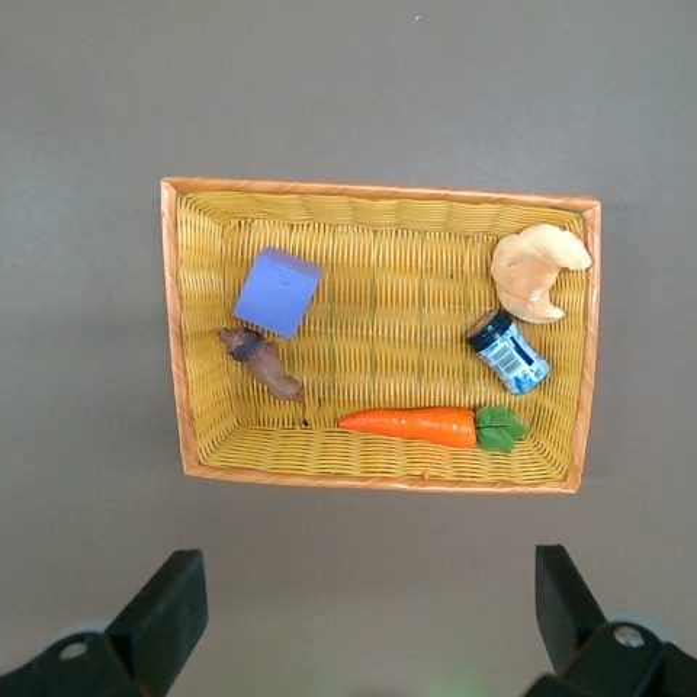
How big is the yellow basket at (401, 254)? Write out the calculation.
Physical size ≈ 39.4 cm
Edge pixels: (170, 328), (596, 347)
Apparent size = sqrt((596 - 170)^2 + (347 - 328)^2) = 426 px
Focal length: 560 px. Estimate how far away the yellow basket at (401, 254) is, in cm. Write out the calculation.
Distance from the camera = focal length * physical size / apparent size = 560 * 39.4 / 426 = 51.8 cm
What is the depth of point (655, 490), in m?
0.619
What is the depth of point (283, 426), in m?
0.599
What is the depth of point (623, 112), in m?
0.542
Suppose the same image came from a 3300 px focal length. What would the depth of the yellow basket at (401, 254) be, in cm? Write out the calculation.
Distance from the camera = focal length * physical size / apparent size = 3300 * 39.4 / 426 = 305.2 cm
